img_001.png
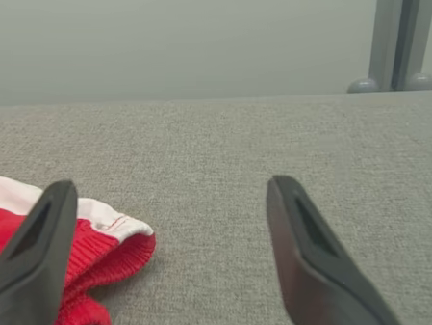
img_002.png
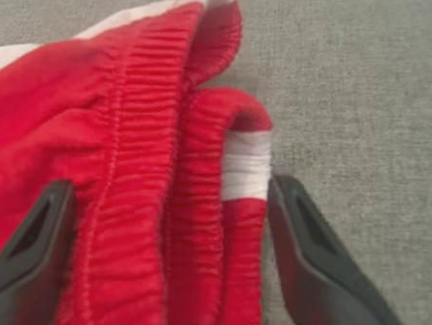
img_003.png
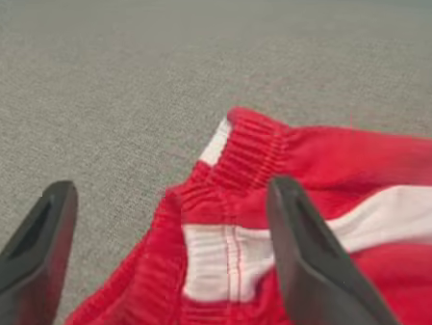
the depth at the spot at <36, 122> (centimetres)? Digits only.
28.3
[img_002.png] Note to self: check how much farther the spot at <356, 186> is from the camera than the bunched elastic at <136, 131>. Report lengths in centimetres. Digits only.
2.4
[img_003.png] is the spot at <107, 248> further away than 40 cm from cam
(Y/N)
N.
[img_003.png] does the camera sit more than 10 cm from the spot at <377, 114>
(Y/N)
Y.
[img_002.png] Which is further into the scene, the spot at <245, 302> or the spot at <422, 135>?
spot at <422, 135>
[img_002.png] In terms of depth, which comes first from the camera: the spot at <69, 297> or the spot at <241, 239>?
spot at <69, 297>
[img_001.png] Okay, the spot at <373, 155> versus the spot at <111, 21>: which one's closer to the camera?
spot at <373, 155>
